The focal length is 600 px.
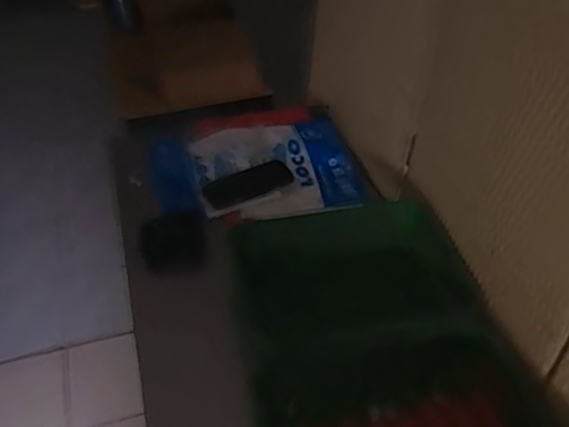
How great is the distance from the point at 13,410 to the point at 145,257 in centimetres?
101.0

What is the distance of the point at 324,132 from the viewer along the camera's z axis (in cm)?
130.6

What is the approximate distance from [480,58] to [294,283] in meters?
0.579

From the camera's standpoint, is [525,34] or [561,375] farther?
[525,34]

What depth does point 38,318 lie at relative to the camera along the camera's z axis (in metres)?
1.963

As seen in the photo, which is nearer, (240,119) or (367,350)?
(367,350)

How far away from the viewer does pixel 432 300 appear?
2.883ft

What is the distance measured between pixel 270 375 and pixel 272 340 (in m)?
0.064

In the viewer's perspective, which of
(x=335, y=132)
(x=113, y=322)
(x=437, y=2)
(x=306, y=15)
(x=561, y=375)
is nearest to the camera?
(x=561, y=375)

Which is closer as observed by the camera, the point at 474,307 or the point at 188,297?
the point at 474,307

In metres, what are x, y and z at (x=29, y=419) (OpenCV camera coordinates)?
(-0.716, 0.580, 1.692)

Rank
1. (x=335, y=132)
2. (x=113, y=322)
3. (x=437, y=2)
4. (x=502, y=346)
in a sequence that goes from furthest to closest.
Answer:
(x=113, y=322)
(x=335, y=132)
(x=437, y=2)
(x=502, y=346)

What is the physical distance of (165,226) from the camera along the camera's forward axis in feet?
3.493

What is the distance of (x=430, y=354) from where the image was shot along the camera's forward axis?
844 millimetres

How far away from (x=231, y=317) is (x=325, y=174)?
398mm

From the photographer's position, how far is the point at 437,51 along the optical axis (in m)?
1.163

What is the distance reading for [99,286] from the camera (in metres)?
2.254

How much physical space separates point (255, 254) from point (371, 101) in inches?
17.33

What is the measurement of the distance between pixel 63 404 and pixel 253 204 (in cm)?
100.2

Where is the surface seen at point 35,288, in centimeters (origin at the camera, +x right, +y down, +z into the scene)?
(-85.7, 26.0, 207.5)

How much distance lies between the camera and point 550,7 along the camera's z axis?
44.35 inches

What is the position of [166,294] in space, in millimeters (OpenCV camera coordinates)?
(-195, 133, 994)

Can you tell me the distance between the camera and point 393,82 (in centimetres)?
122.4
